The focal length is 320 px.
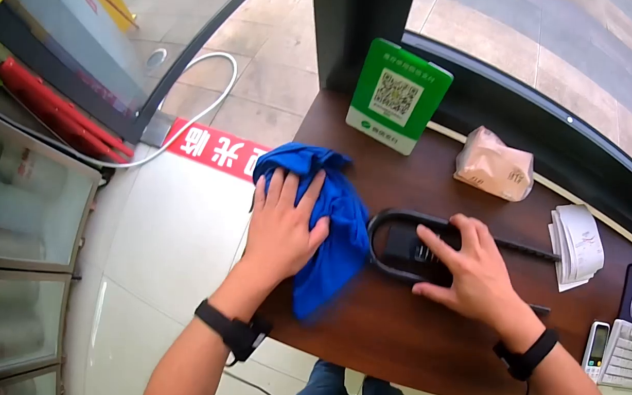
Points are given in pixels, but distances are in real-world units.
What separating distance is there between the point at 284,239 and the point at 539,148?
1.452 feet

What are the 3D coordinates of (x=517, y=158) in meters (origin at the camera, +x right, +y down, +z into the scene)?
(0.290, -0.067, 0.394)

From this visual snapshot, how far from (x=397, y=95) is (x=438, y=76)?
2.67 inches

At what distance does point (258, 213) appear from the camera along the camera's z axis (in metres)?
0.43

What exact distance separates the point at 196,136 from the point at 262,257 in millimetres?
1325

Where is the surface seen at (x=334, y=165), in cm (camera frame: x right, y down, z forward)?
(2.6, -4.6, 45.5)

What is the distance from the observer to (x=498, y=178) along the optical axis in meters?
0.40

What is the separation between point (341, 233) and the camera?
1.420ft

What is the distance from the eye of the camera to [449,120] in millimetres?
475

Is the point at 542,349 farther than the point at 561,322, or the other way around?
the point at 561,322

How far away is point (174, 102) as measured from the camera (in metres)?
1.63

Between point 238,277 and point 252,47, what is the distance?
170.3 cm

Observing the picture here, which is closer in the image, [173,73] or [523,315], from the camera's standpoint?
[523,315]

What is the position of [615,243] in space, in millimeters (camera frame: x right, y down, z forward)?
(570, 66, 401)

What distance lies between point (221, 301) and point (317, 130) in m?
0.29

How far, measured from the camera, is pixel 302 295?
420mm

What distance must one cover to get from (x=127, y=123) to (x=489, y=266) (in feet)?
5.79

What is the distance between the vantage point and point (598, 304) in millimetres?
377

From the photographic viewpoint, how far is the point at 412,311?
1.413ft

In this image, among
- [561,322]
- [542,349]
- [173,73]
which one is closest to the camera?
[542,349]

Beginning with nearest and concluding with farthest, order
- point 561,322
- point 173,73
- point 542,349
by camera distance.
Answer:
point 542,349 < point 561,322 < point 173,73

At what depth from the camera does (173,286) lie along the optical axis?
176.9cm

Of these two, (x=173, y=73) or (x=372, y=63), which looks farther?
(x=173, y=73)
